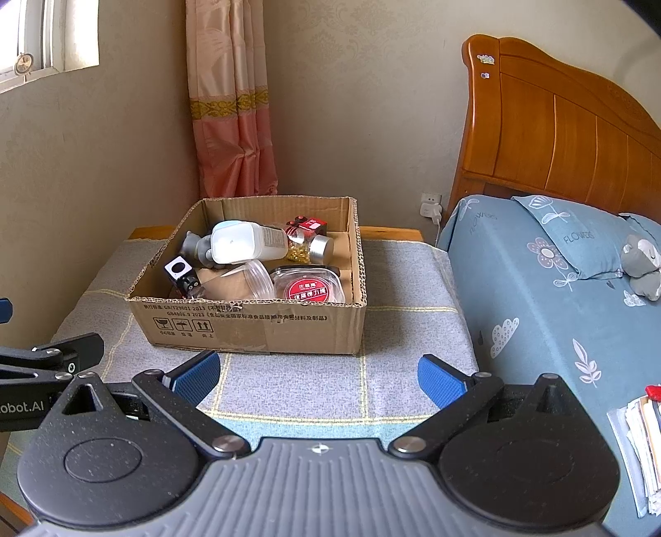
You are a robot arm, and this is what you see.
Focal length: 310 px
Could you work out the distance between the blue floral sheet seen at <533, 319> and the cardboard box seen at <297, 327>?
About 53.7 cm
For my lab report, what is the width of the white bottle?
About 4.3 cm
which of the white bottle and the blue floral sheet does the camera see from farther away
The blue floral sheet
